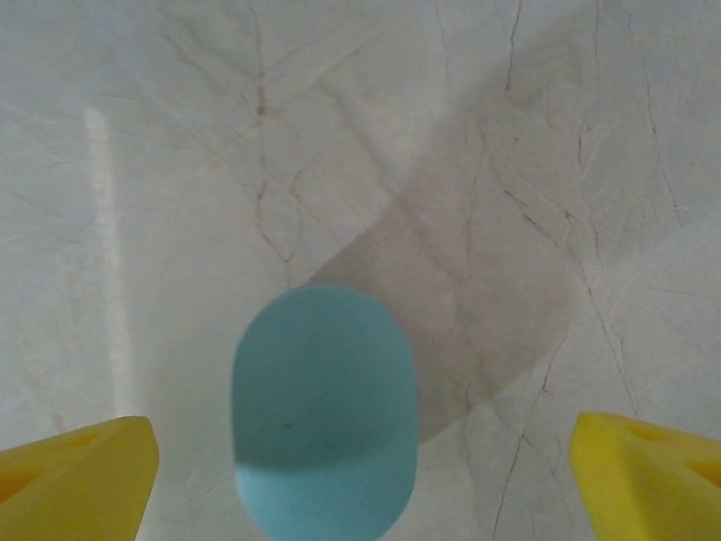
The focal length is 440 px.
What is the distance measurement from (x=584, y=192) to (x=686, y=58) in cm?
4.9

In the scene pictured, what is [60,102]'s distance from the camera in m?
0.11

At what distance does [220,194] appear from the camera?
116 mm

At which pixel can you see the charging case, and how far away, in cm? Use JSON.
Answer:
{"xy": [325, 410], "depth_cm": 9.4}

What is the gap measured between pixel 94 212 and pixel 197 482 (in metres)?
0.08

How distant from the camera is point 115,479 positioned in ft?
0.26

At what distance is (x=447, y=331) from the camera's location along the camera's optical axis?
0.12m

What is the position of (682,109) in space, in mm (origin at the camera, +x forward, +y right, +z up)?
(126, 94, 47)

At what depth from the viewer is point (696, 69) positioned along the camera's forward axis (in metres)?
0.13

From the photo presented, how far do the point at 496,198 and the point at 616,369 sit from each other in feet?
0.20

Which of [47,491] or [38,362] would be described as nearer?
[47,491]

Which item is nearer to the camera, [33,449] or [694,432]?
[33,449]

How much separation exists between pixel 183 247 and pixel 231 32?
5.8cm

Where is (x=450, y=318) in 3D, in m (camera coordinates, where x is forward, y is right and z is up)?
(0.122, 0.026, -0.013)

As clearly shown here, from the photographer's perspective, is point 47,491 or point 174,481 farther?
point 174,481

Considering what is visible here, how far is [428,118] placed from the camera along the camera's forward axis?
120 mm

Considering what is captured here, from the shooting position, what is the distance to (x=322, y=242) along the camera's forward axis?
11.8 cm

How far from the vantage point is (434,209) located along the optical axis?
121 mm

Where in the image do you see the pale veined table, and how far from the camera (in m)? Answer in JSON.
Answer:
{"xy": [169, 168], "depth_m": 0.114}
